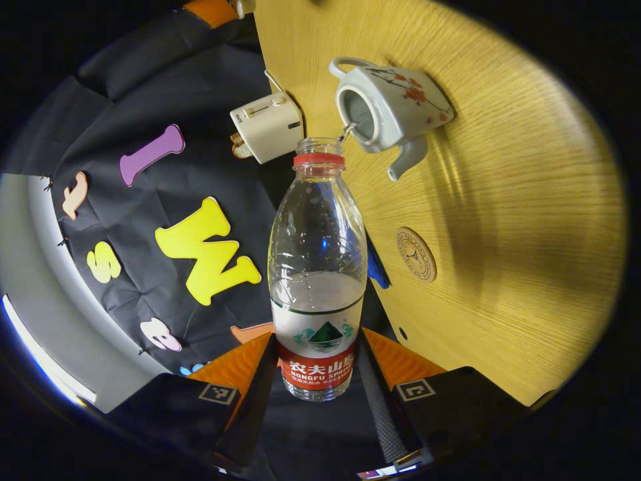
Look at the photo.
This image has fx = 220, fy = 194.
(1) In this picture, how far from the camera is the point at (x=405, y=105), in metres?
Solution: 0.09
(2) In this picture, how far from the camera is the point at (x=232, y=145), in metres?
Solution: 0.58
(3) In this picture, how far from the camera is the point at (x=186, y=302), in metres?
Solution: 0.67
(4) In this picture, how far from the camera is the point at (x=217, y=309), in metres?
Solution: 0.69
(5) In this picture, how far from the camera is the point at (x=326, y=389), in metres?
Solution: 0.11
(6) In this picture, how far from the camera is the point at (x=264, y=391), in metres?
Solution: 0.08
